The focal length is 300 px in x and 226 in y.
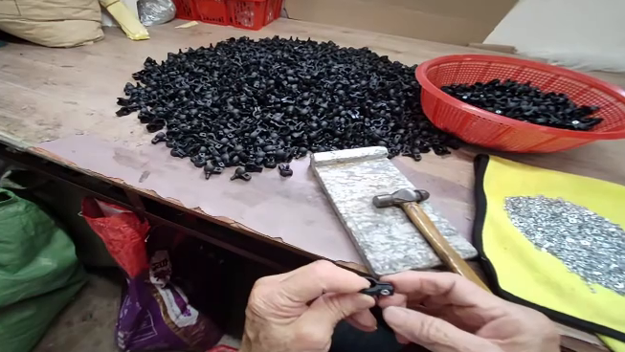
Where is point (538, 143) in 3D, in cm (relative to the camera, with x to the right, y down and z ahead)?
(28.6, -5.6, 44.9)

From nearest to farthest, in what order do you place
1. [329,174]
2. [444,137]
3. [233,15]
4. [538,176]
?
[329,174]
[538,176]
[444,137]
[233,15]

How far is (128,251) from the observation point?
1.565 ft

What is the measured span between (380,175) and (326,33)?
28.24 inches

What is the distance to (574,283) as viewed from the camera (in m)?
0.343

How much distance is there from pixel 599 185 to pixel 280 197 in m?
0.440

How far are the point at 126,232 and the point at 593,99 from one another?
0.810 metres

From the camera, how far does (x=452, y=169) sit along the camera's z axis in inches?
18.69

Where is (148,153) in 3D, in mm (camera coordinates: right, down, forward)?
(-235, -43, 398)

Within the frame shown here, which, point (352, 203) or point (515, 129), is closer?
point (352, 203)

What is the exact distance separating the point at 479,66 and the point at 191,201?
1.980 ft

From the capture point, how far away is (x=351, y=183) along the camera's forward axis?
1.298 feet

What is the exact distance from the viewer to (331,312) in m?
0.203

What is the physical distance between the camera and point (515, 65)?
2.015ft

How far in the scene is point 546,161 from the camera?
1.752ft

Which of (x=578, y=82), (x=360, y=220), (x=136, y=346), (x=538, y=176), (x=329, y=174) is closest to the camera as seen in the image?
(x=360, y=220)

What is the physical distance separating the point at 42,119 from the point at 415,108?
625 mm

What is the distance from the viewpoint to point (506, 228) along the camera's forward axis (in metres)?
0.385

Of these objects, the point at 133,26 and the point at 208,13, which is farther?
the point at 208,13

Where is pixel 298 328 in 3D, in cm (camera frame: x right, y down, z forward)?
(-1.0, 12.2, 18.6)

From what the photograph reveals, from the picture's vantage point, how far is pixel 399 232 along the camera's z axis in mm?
346

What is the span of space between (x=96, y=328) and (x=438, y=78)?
120.5 centimetres

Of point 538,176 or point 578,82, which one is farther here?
point 578,82
